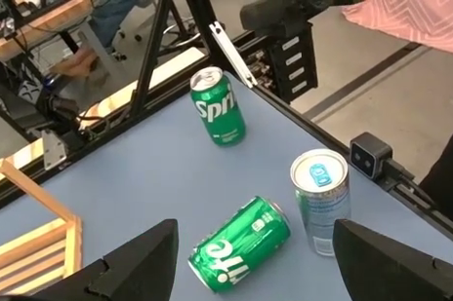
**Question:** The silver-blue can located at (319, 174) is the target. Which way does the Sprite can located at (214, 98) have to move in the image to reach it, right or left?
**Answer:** right

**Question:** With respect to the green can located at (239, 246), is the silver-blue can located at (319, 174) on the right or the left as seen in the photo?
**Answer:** right

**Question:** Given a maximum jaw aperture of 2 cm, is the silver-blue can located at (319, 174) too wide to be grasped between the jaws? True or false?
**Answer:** true

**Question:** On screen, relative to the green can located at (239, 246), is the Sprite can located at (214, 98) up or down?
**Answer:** up

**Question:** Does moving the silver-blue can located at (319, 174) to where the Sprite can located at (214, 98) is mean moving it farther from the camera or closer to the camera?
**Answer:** farther

